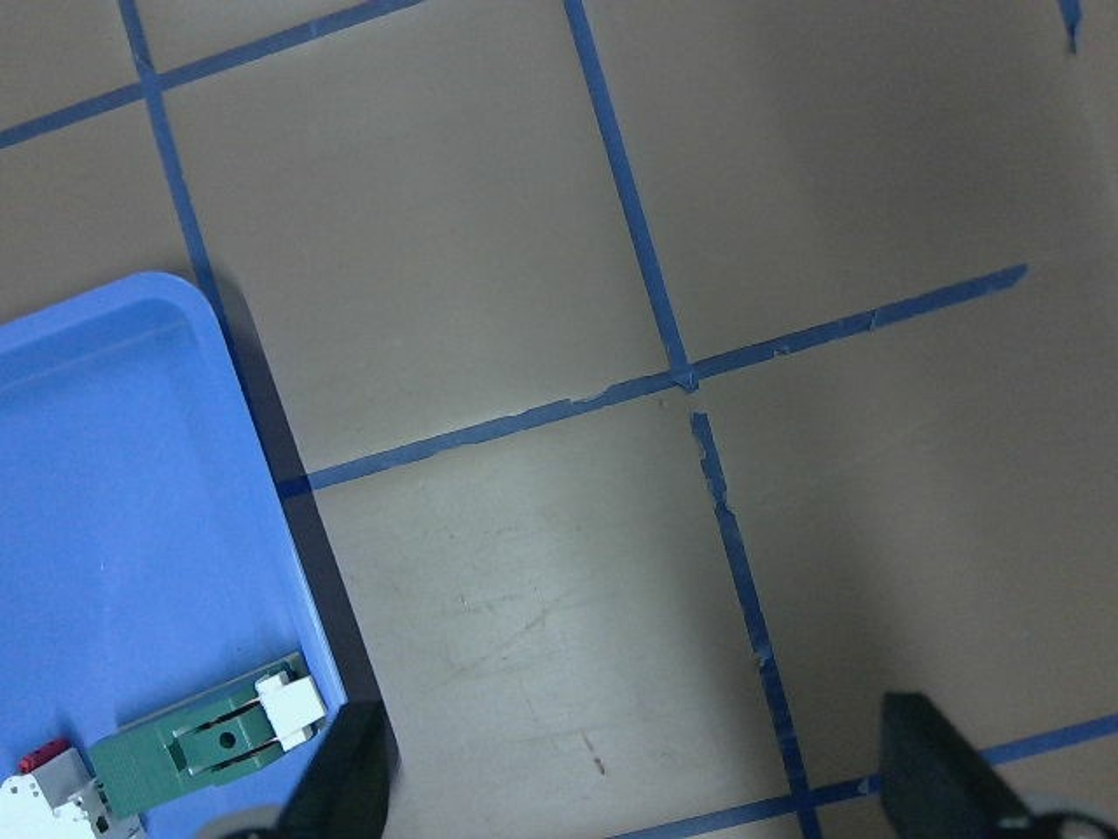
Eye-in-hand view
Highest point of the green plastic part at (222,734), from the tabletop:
5.0 centimeters.
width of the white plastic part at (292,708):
2.7 centimeters.
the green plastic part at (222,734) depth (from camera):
41.4 centimeters.
